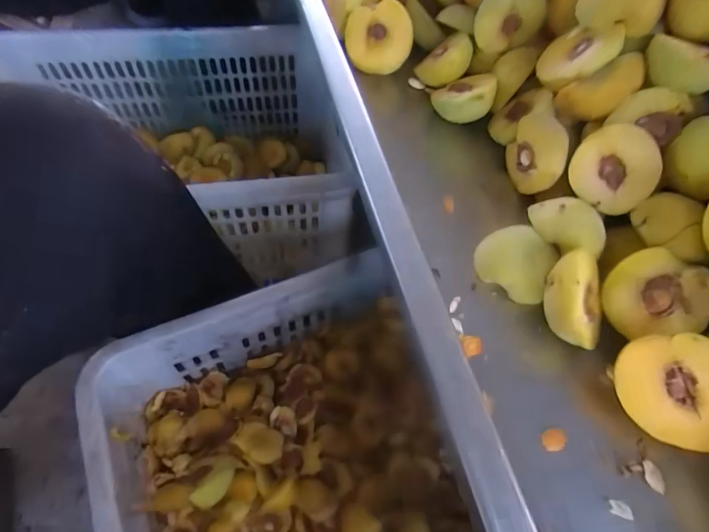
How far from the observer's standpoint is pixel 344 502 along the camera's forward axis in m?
0.390

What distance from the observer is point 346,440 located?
1.409 feet

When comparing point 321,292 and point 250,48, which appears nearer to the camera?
point 321,292

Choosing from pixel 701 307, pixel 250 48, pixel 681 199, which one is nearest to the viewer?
pixel 701 307

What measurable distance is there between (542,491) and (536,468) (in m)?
0.011

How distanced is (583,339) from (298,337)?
0.311m

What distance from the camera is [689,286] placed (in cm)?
26.1

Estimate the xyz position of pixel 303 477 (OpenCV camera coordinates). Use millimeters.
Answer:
(-49, 201, 396)

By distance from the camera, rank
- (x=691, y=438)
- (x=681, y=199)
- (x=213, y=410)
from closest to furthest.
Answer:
1. (x=691, y=438)
2. (x=681, y=199)
3. (x=213, y=410)

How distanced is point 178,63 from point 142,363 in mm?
555

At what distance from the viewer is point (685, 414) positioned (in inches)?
9.23

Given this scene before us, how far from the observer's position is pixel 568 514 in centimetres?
21.9

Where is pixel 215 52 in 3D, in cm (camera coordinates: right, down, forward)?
(-23.3, -35.9, 69.9)

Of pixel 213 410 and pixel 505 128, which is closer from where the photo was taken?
pixel 505 128

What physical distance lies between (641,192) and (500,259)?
116 mm

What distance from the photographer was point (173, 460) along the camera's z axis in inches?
16.00

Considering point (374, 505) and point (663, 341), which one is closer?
point (663, 341)

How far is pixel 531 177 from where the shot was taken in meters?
0.332

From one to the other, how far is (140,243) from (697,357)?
379mm

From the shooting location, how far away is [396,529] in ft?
1.260

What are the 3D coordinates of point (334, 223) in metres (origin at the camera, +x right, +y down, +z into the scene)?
(-0.028, -0.059, 0.580)

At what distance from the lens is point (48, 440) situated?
562 mm

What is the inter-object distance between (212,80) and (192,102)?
69 mm
